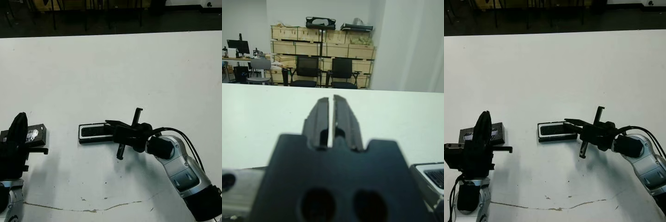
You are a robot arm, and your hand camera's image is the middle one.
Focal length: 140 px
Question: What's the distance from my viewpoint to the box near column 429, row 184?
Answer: 0.16 meters

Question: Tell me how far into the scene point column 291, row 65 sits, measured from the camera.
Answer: 2.97 meters

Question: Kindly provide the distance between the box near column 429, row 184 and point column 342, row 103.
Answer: 0.16 meters

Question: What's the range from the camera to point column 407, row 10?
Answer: 2.20 meters

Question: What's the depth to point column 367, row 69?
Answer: 2.88 meters

